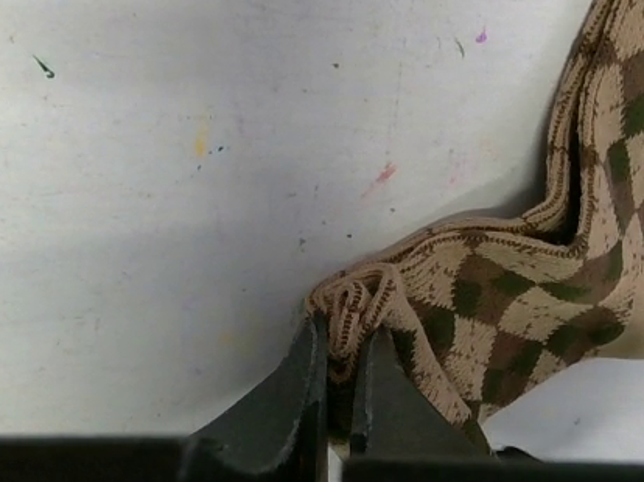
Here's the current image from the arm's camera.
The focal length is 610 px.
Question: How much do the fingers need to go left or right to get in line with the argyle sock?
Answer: 1.5 inches to the right

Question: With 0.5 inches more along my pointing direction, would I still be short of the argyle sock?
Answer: Yes

